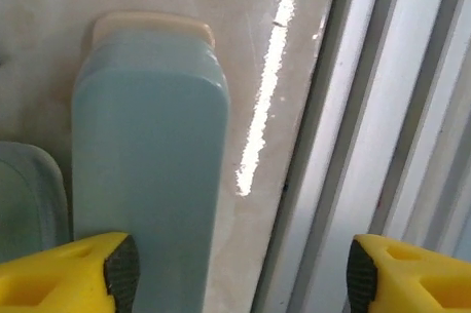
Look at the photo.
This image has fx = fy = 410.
> To push the metal rail at 398,114 off the nearer of the photo's left and right edges, which side of it do I poke, left or right?
A) right
B) left
B
> Rotate the picture 90 degrees clockwise: which edge, bottom or top, is the pale blue-grey case at 152,165 now closer to?
A) top
B) bottom
A
> Would shoving the pale blue-grey case at 152,165 rightward bring it closer to the middle of the picture?
A) yes
B) no
A
